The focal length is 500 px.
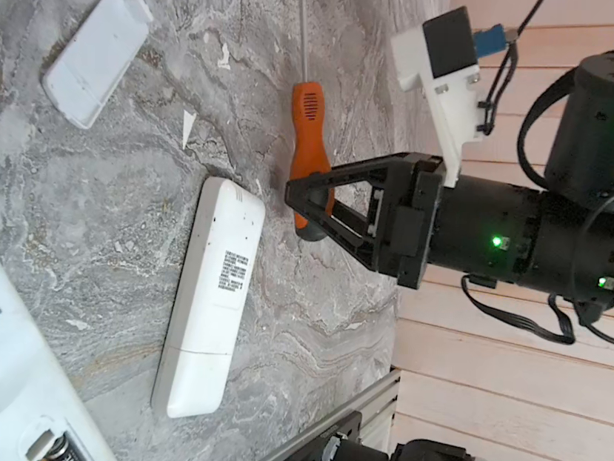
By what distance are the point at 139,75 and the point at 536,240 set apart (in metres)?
0.229

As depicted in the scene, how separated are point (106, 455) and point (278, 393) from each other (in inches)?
8.35

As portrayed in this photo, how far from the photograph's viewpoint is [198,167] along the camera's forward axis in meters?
0.281

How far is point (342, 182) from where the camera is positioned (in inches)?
12.64

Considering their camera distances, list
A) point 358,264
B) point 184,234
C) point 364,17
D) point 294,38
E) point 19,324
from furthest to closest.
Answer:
point 358,264 > point 364,17 > point 294,38 > point 184,234 > point 19,324

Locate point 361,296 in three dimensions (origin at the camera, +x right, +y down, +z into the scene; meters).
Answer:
(0.061, 0.074, 0.579)

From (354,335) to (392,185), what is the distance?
1.004ft

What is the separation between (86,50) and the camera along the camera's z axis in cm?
20.4

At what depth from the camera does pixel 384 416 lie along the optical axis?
0.754 metres

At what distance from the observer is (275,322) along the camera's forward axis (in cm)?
38.9

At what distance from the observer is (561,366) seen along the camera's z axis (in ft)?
2.421

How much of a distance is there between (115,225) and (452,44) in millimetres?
206

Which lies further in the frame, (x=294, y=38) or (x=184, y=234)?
(x=294, y=38)

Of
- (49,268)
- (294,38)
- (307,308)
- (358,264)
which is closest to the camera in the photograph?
(49,268)

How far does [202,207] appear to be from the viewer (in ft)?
0.923

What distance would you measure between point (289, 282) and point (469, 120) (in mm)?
179

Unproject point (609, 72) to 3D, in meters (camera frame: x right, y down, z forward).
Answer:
(0.147, -0.071, 0.255)

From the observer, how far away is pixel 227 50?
0.293 m

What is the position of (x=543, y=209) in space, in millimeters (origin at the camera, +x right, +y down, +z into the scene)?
(135, -10, 294)

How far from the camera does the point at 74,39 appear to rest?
0.199 meters

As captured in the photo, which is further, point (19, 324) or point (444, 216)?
point (444, 216)

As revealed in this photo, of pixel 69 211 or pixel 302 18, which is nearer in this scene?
pixel 69 211

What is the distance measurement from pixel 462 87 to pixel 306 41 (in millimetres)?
130
